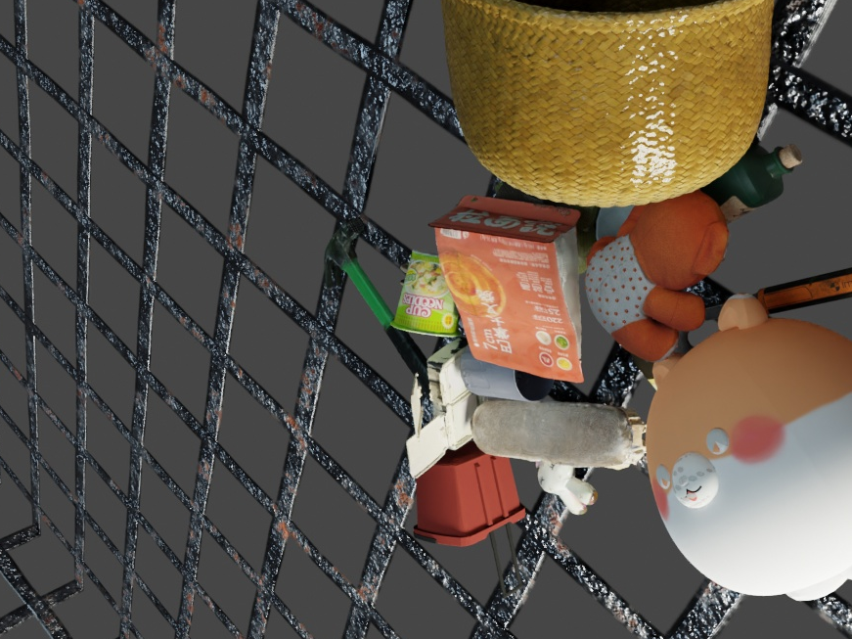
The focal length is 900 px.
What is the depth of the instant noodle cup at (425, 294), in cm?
123.6
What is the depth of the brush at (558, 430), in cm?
118.9
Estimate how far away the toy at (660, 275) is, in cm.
90.7
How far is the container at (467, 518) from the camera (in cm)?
130.0
